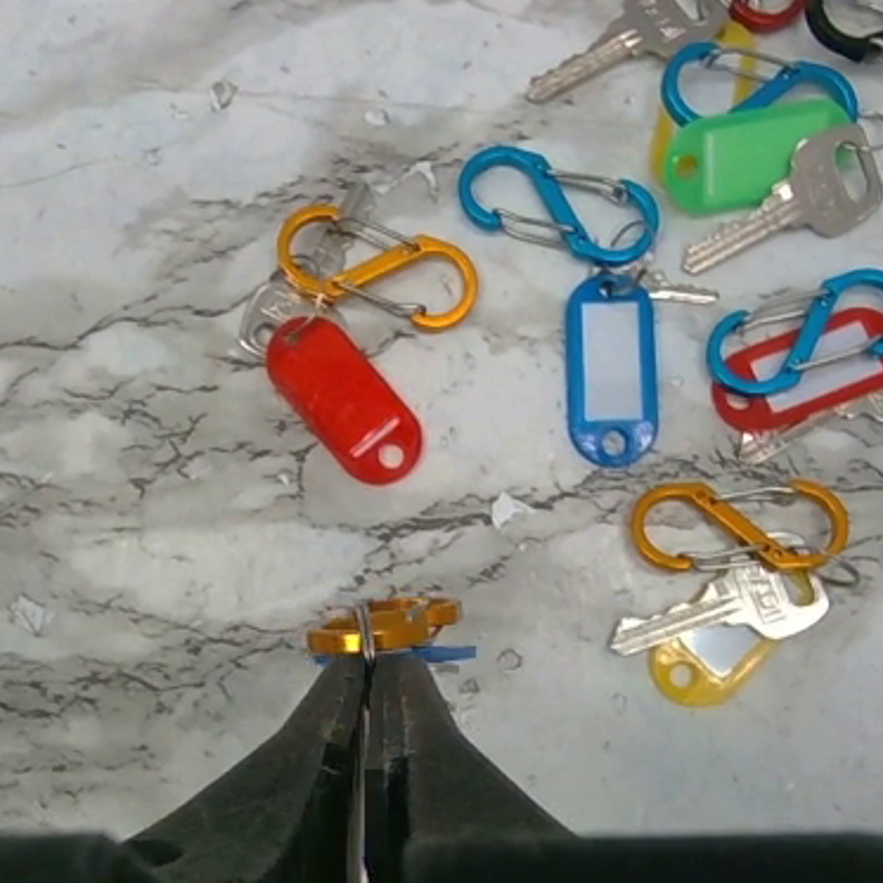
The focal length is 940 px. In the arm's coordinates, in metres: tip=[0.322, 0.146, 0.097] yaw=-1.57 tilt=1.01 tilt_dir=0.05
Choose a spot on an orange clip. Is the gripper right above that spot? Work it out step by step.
Orange clip: pixel (398, 252)
Going straight down, the gripper lands at: (406, 675)
Gap right in the picture ≈ -0.001 m
Gap up in the picture ≈ 0.105 m
Picture right, in the arm's axes = (cos(yaw), sin(yaw)) = (cos(-1.57), sin(-1.57)) = (0.001, -1.000)
Picture up, in the arm's axes = (-sin(yaw), cos(yaw)) = (1.000, 0.001)
Move = gap right × picture right + gap up × picture up = -0.001 × (0.001, -1.000) + 0.105 × (1.000, 0.001) = (0.105, 0.001) m
New position = tip + move = (0.322, 0.146) + (0.105, 0.001) = (0.427, 0.147) m
Distance to move = √(0.105² + 0.001²) = 0.105 m
Lined up (within 0.02 m)? 0.105 ≥ 0.02, so no
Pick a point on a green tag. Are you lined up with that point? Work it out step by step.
Green tag: pixel (725, 162)
Going straight down, the gripper lands at: (406, 675)
Gap right in the picture ≈ 0.080 m
Gap up in the picture ≈ 0.125 m
Picture right, in the arm's axes = (cos(yaw), sin(yaw)) = (cos(-1.57), sin(-1.57)) = (0.001, -1.000)
Picture up, in the arm's axes = (-sin(yaw), cos(yaw)) = (1.000, 0.001)
Move = gap right × picture right + gap up × picture up = 0.080 × (0.001, -1.000) + 0.125 × (1.000, 0.001) = (0.125, -0.080) m
New position = tip + move = (0.322, 0.146) + (0.125, -0.080) = (0.447, 0.066) m
Distance to move = √(0.125² + (-0.080)²) = 0.148 m
Lined up (within 0.02 m)? 0.148 ≥ 0.02, so no
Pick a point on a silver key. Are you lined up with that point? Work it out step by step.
Silver key: pixel (656, 22)
Going straight down, the gripper lands at: (406, 675)
Gap right in the picture ≈ 0.066 m
Gap up in the picture ≈ 0.167 m
Picture right, in the arm's axes = (cos(yaw), sin(yaw)) = (cos(-1.57), sin(-1.57)) = (0.001, -1.000)
Picture up, in the arm's axes = (-sin(yaw), cos(yaw)) = (1.000, 0.001)
Move = gap right × picture right + gap up × picture up = 0.066 × (0.001, -1.000) + 0.167 × (1.000, 0.001) = (0.167, -0.066) m
New position = tip + move = (0.322, 0.146) + (0.167, -0.066) = (0.489, 0.080) m
Distance to move = √(0.167² + (-0.066)²) = 0.180 m
Lined up (within 0.02 m)? 0.180 ≥ 0.02, so no
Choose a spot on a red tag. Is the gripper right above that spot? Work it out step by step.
Red tag: pixel (330, 382)
Going straight down, the gripper lands at: (406, 675)
Gap right in the picture ≈ -0.018 m
Gap up in the picture ≈ 0.073 m
Picture right, in the arm's axes = (cos(yaw), sin(yaw)) = (cos(-1.57), sin(-1.57)) = (0.001, -1.000)
Picture up, in the arm's axes = (-sin(yaw), cos(yaw)) = (1.000, 0.001)
Move = gap right × picture right + gap up × picture up = -0.018 × (0.001, -1.000) + 0.073 × (1.000, 0.001) = (0.073, 0.018) m
New position = tip + move = (0.322, 0.146) + (0.073, 0.018) = (0.395, 0.164) m
Distance to move = √(0.073² + 0.018²) = 0.075 m
Lined up (within 0.02 m)? 0.075 ≥ 0.02, so no
